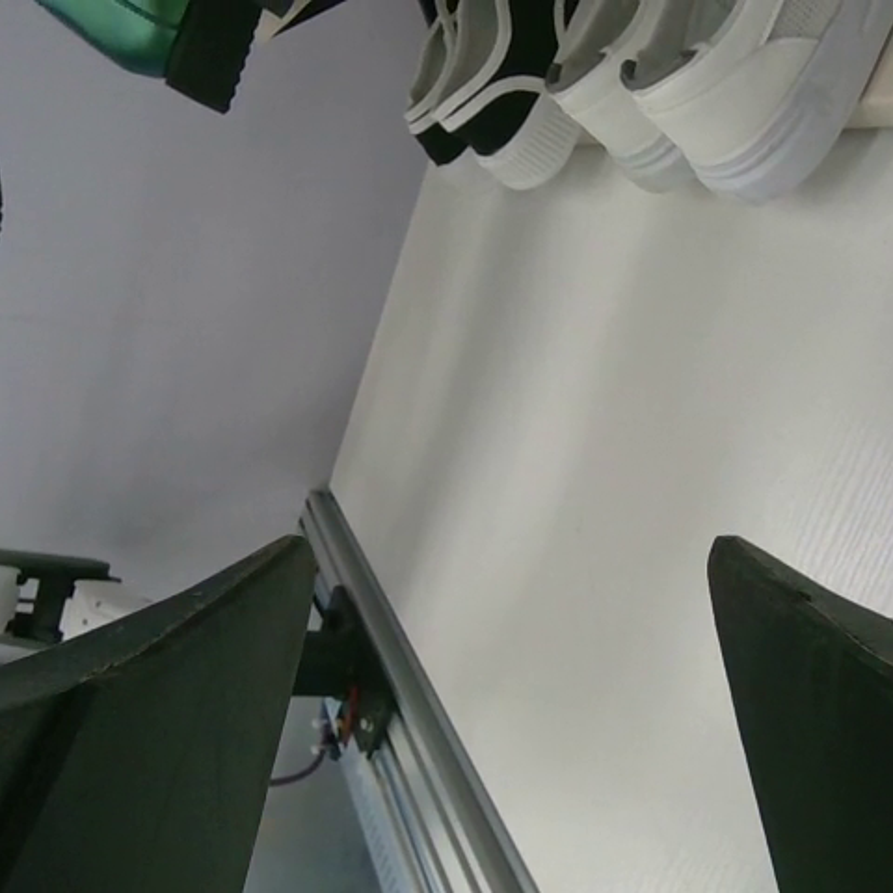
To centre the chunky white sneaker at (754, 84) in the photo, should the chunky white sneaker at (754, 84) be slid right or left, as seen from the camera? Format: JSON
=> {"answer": "left"}
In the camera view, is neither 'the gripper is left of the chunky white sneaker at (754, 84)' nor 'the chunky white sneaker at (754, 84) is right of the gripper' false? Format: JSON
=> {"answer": "yes"}
